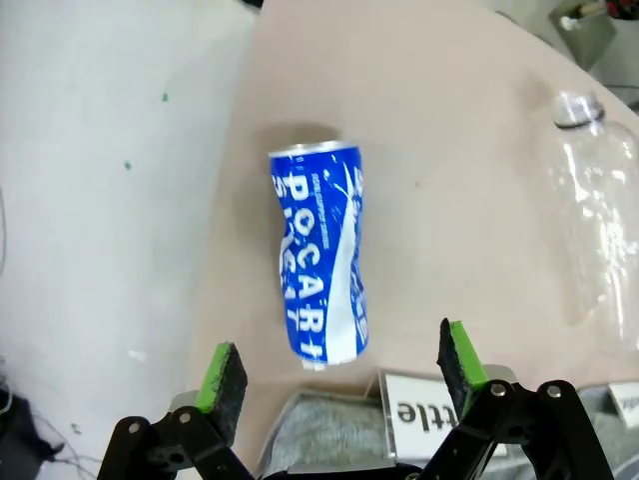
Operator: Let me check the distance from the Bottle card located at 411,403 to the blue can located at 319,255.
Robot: approx 15.9 centimetres
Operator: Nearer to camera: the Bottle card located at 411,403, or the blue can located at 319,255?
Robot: The blue can, by the look of it.
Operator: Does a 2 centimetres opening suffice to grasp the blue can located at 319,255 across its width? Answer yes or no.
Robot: No
